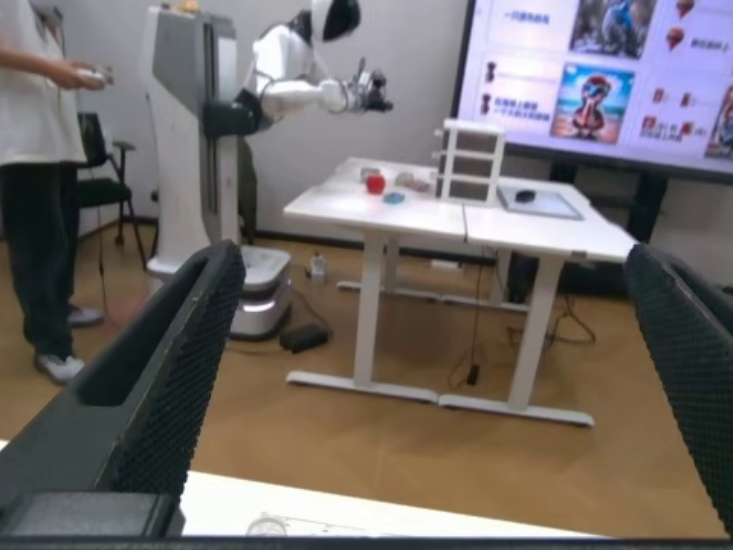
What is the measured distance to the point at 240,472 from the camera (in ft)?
4.966

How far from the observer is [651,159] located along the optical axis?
8.611 feet

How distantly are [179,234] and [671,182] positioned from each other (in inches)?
113.11

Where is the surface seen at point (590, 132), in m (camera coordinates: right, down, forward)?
(1.222, -0.779, 2.629)

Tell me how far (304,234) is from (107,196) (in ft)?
4.129

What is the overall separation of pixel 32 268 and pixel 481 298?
6.889 ft

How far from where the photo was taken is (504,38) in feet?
8.307

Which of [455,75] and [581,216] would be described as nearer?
[581,216]

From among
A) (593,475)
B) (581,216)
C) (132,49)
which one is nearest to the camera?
(593,475)

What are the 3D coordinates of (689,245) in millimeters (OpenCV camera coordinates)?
(2138, -198, 3131)

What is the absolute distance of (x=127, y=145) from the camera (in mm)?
2812

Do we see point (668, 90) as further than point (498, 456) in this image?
Yes

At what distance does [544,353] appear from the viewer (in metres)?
2.290

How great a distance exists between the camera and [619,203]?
2.811 meters

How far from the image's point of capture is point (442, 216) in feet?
5.678

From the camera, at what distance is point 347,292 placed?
2778mm

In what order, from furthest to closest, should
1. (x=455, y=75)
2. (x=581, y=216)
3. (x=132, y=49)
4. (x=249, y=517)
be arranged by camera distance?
1. (x=132, y=49)
2. (x=455, y=75)
3. (x=581, y=216)
4. (x=249, y=517)

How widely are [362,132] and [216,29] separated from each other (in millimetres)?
1384

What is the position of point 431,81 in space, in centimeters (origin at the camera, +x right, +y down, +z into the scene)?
(39.3, -115.6, 295.5)

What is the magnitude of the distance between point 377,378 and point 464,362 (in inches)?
16.44

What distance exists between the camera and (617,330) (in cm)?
256.8

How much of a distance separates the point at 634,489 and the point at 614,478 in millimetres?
64

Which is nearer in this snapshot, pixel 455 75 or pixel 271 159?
pixel 455 75
